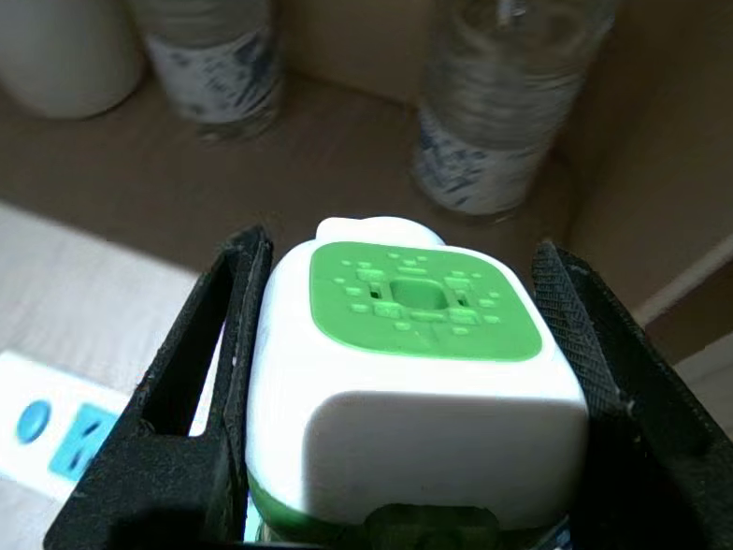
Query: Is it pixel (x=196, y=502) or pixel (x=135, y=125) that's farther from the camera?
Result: pixel (x=135, y=125)
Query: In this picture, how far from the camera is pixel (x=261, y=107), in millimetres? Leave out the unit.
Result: 348
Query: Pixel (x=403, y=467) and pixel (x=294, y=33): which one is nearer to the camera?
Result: pixel (x=403, y=467)
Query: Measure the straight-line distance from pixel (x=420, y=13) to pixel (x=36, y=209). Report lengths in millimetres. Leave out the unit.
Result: 245
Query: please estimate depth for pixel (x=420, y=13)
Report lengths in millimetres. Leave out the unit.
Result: 304
